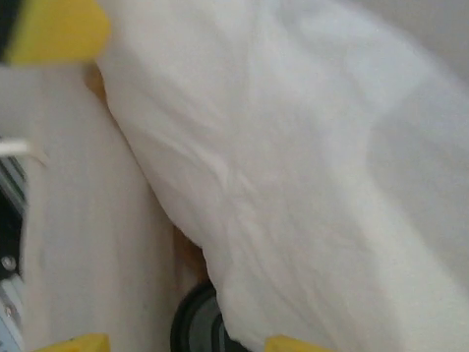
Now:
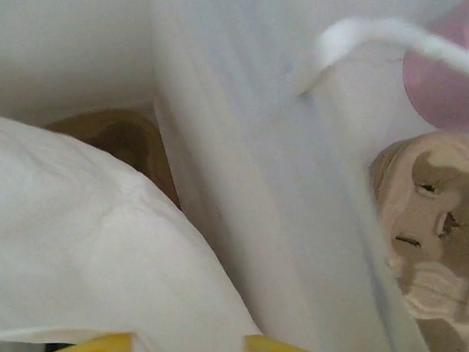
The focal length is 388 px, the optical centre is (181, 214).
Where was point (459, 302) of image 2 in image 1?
out of view
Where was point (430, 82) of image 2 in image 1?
out of view
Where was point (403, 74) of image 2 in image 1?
out of view
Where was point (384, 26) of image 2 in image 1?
out of view
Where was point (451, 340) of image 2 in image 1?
out of view
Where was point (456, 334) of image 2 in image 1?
out of view
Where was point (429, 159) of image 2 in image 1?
out of view
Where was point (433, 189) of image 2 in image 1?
out of view
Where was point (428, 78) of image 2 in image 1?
out of view
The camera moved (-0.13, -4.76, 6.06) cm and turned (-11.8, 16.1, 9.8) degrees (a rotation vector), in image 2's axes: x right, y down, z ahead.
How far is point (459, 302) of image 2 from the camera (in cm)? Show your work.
Match in image 1: out of view, so can't triangulate
Depth by eye ≈ 26.4 cm
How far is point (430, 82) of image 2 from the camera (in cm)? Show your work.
Match in image 1: out of view, so can't triangulate
Depth by eye ≈ 31.1 cm
